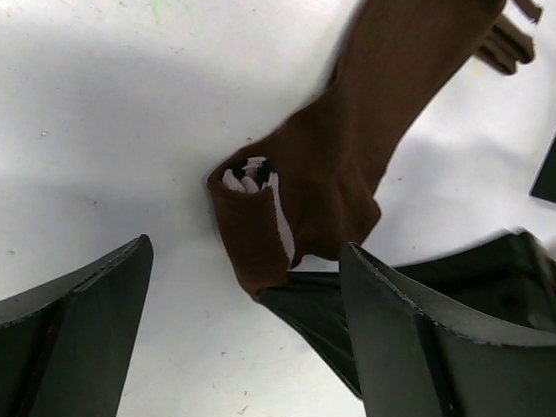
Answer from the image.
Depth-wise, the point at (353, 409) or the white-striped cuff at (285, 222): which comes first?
The white-striped cuff at (285, 222).
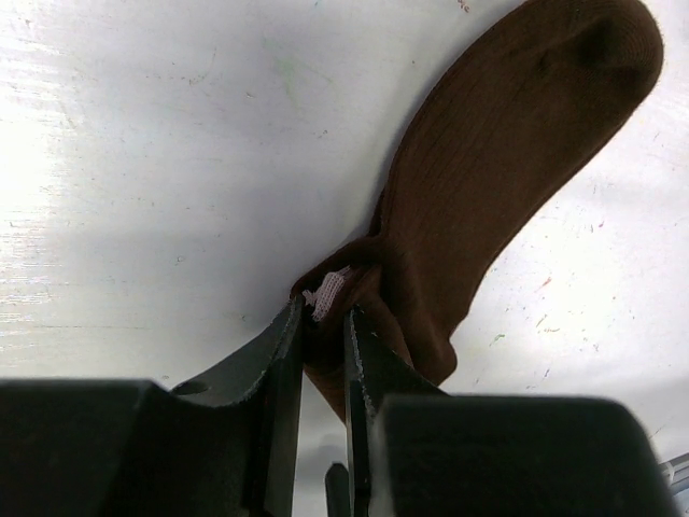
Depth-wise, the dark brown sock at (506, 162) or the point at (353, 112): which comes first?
The point at (353, 112).
